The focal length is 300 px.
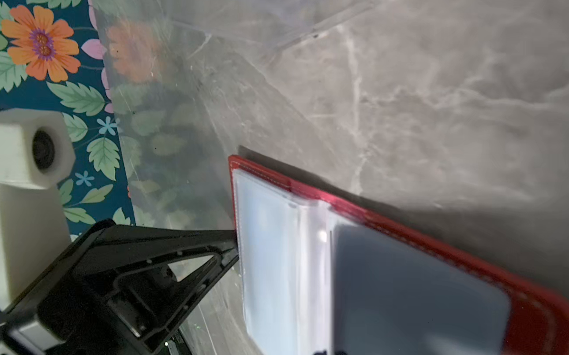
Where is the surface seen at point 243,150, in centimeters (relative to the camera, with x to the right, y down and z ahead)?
(-2.1, -1.3, 17.2)

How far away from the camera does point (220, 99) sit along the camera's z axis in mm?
186

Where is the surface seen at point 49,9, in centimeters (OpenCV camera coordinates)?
(-37.7, -25.4, 56.6)

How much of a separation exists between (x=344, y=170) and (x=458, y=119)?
4.3 cm

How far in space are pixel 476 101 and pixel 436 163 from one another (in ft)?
0.06

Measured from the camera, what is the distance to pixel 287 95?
0.13 meters

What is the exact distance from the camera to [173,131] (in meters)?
0.28

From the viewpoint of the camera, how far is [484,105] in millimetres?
64

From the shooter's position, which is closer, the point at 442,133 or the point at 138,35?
the point at 442,133

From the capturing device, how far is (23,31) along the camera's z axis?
558 millimetres

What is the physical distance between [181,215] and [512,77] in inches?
11.92

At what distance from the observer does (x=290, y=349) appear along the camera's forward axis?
0.15m

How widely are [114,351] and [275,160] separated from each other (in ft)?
0.46

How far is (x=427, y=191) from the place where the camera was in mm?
78

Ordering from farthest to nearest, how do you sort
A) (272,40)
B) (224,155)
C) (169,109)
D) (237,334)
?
(169,109), (237,334), (224,155), (272,40)

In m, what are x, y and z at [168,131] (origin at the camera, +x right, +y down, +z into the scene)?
(-0.103, -0.038, 0.294)

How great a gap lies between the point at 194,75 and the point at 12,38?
51.9cm

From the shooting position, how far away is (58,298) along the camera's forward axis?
15.3 cm

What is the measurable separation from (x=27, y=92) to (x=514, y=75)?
70.4 centimetres

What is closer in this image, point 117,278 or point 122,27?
point 117,278

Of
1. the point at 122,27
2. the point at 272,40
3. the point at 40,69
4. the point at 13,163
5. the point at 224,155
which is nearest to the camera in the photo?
the point at 272,40

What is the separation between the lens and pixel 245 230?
0.17 metres

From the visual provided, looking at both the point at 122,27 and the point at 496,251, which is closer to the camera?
the point at 496,251
